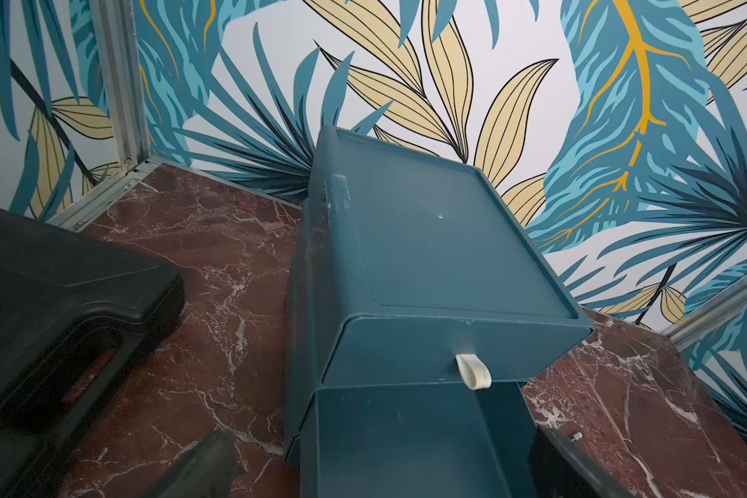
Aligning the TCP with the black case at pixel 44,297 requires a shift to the left.
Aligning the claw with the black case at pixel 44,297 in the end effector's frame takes 28 centimetres to the left and 5 centimetres down.
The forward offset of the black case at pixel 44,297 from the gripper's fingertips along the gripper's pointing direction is 16 centimetres.
